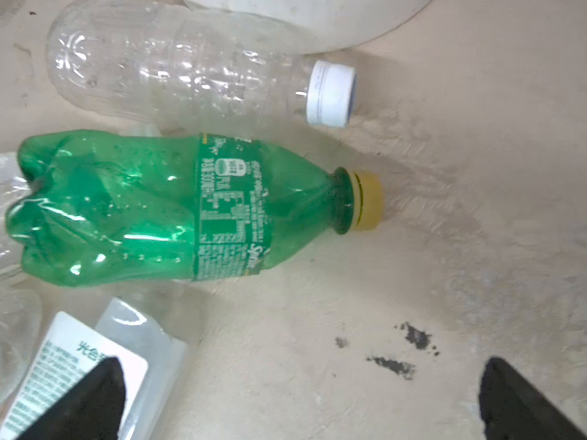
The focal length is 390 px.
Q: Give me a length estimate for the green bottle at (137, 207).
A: Around 16 cm
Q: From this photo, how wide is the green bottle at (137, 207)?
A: Around 6 cm
